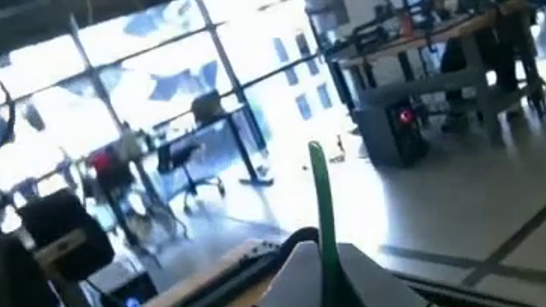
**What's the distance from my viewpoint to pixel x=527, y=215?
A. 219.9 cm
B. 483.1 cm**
A

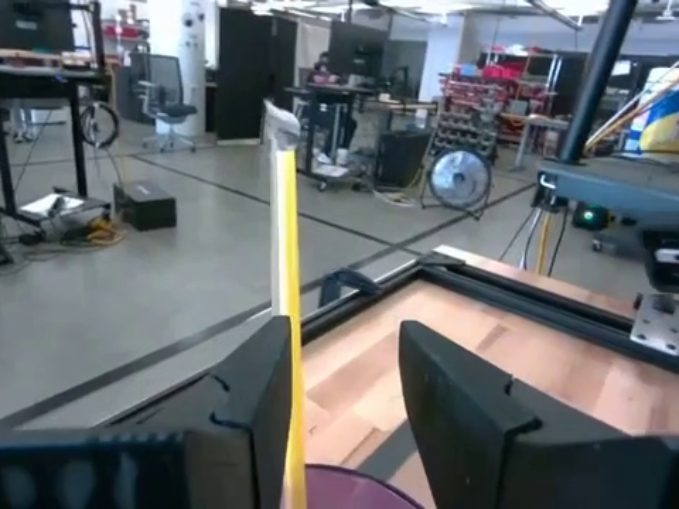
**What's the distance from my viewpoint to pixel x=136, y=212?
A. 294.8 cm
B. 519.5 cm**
A

